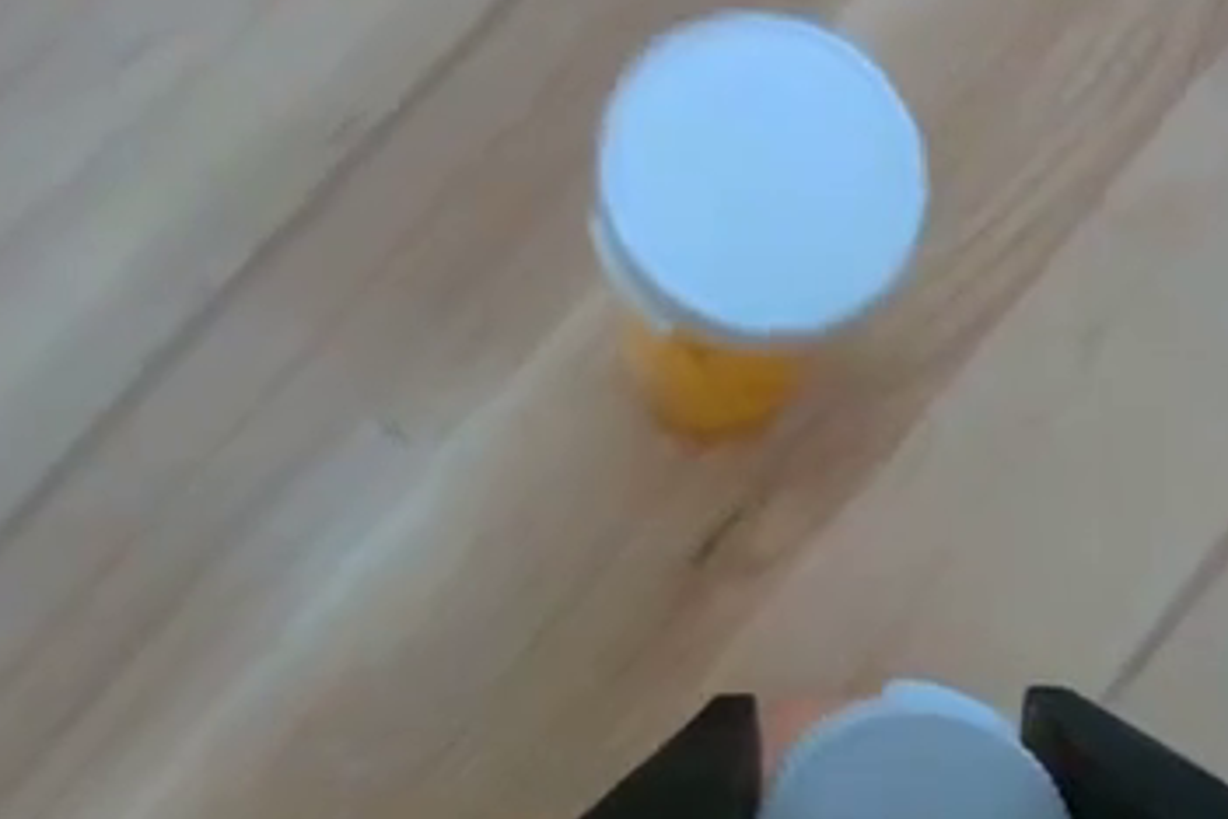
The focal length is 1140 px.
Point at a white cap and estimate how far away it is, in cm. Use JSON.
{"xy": [757, 222], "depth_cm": 8.6}
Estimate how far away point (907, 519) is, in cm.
15.0
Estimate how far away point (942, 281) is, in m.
0.153
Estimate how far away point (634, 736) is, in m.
0.143
